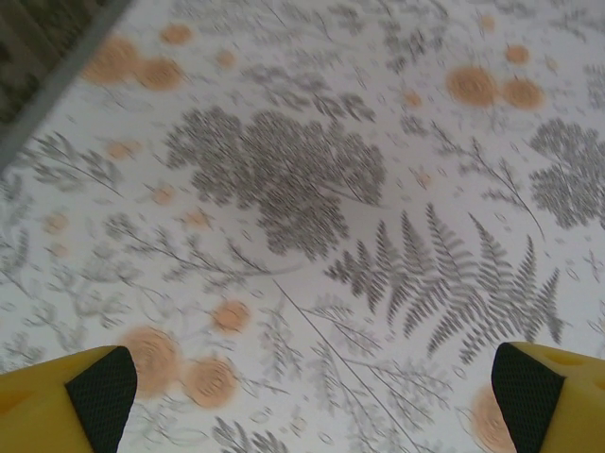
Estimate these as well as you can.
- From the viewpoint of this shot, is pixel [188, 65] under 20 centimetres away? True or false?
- false
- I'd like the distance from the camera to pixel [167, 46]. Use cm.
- about 28 centimetres
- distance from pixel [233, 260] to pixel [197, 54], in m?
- about 0.17 metres
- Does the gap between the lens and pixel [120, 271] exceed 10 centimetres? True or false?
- true
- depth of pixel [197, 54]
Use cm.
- about 28 centimetres
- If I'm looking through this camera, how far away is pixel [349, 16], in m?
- about 0.30 metres
